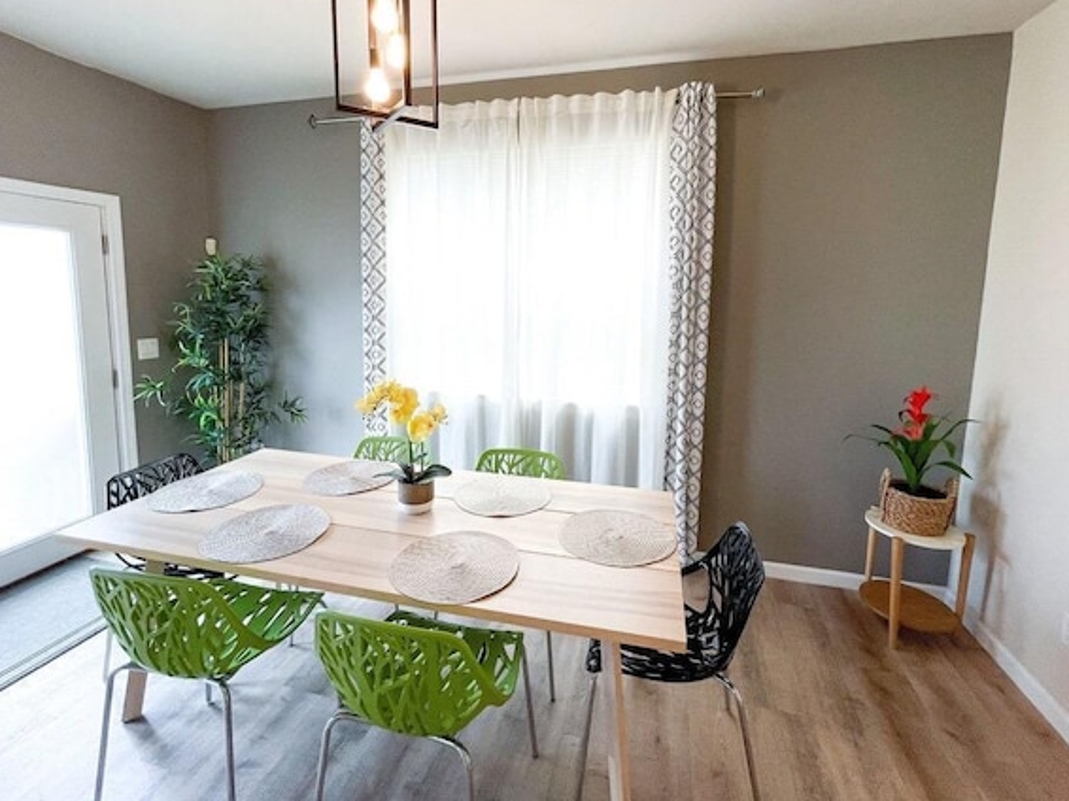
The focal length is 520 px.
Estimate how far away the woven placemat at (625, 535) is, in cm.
159.0
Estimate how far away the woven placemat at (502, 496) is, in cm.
190.1
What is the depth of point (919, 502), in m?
2.168
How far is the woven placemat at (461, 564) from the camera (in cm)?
141.0
